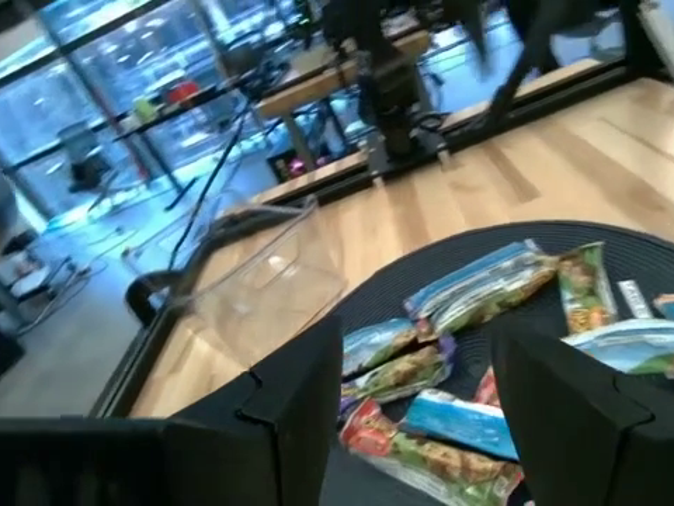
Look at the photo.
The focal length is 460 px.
> Of pixel (471, 172) and pixel (586, 347), which is a longer way from the camera? Reply in plain English.
Between pixel (471, 172) and pixel (586, 347), the more distant from the lens is pixel (471, 172).
> How far off is pixel (555, 117) from whoever took this picture? I need it in centimetres. Reply in plain English.
The distance between the camera and pixel (555, 117) comes out to 64.4 centimeters.
> Determine whether pixel (669, 346) is positioned at a distance of less than 18 centimeters from the camera. Return a boolean.
false
> Q: distance between pixel (471, 172) and pixel (625, 464)? I need it in centimetres. Reply in plain English.
As the crow flies, pixel (471, 172) to pixel (625, 464) is 59.7 centimeters.
> I'd like to know which is nearer the camera: pixel (625, 464) or pixel (444, 249). Reply in plain English.
Between pixel (625, 464) and pixel (444, 249), the one that comes first in depth is pixel (625, 464).
> Depth to pixel (141, 37), please. I need it in centimetres. Reply in plain English.
Pixel (141, 37) sits 423.7 centimeters from the camera.
